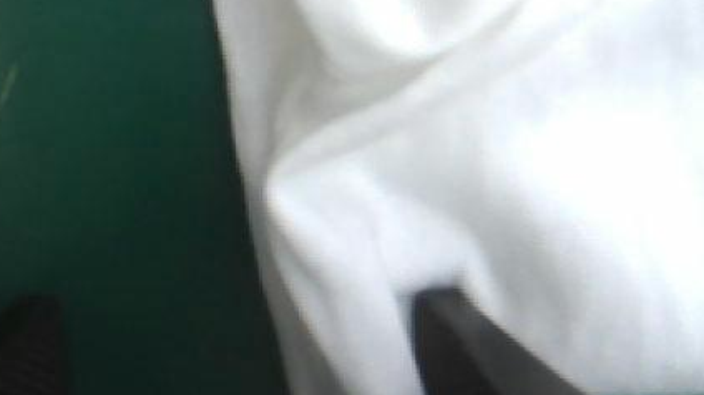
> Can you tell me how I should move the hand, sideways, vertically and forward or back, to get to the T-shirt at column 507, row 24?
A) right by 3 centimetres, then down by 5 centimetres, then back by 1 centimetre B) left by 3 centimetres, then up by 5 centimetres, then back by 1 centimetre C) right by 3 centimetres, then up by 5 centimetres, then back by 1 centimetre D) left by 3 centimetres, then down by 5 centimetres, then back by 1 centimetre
C)
